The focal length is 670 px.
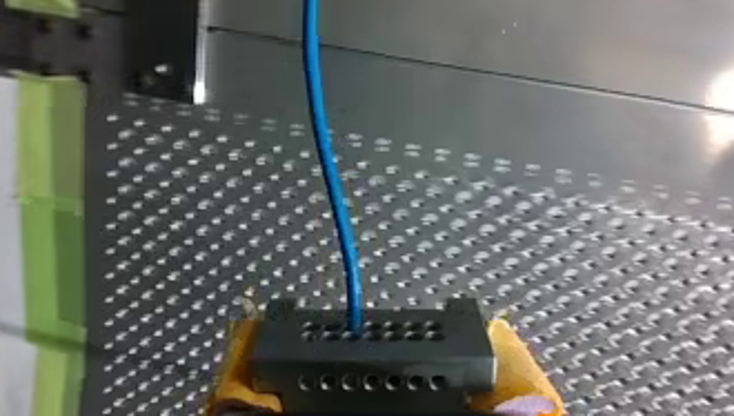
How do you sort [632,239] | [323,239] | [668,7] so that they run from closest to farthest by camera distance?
[668,7], [632,239], [323,239]

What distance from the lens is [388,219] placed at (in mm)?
464

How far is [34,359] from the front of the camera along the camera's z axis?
0.54 meters

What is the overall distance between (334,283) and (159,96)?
0.581 ft

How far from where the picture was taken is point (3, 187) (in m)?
0.50

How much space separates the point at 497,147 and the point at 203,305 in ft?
0.81

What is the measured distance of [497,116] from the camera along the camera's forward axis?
0.44 metres

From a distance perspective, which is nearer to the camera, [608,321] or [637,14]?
[637,14]

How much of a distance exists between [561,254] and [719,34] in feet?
0.53

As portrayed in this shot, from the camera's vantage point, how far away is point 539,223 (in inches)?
17.68

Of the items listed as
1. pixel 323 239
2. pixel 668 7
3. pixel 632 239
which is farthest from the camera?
pixel 323 239

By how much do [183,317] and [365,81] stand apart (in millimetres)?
226

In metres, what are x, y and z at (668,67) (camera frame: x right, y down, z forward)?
(0.182, -0.084, 0.414)

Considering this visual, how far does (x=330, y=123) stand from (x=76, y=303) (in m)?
0.25

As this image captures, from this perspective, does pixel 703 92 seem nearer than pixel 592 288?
Yes

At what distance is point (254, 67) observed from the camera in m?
0.45

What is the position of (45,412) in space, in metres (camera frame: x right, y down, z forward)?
(-0.268, 0.171, 0.550)

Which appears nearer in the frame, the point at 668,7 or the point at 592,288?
the point at 668,7

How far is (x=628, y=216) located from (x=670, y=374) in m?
0.12

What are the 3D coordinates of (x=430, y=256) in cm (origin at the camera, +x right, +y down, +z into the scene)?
(4.4, 3.4, 46.6)

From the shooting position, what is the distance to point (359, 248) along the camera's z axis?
0.47m

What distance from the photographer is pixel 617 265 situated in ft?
1.47

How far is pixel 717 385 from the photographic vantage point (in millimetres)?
458
